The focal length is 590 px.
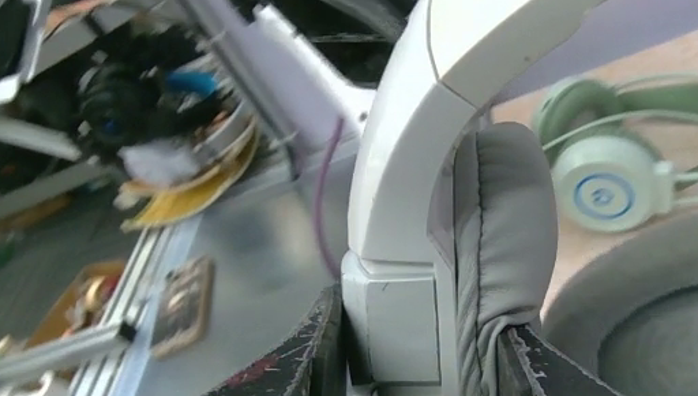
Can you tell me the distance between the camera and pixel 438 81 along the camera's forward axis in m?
0.094

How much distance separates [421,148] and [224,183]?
33.38 inches

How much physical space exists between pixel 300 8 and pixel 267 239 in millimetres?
642

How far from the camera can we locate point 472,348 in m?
0.120

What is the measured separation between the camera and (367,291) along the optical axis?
120 mm

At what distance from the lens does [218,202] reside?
0.959 metres

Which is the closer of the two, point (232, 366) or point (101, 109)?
point (232, 366)

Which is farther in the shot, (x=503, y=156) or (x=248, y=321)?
(x=248, y=321)

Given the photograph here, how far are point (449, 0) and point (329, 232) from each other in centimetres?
67.5

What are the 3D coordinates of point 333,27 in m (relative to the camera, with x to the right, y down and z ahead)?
(-0.004, -0.055, 0.196)

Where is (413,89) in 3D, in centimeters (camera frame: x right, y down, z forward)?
(1.1, -1.8, 9.7)

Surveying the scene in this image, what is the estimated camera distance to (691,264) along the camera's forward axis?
0.533ft

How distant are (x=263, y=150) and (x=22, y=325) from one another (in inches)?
90.39

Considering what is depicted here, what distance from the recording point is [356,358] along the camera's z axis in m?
0.127

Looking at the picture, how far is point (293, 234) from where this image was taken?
79.9 centimetres

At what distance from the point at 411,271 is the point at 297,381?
38 millimetres

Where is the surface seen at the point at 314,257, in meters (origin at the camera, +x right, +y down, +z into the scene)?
(-0.040, 0.074, 0.742)

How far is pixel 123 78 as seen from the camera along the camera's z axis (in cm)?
90.6

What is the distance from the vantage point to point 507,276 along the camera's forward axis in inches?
4.72

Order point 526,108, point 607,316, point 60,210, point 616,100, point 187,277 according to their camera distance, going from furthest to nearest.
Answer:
point 60,210, point 187,277, point 526,108, point 616,100, point 607,316

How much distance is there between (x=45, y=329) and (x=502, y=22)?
2858 millimetres

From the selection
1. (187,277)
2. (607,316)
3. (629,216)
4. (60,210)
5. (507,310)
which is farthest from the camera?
(60,210)

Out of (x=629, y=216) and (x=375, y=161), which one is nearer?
(x=375, y=161)
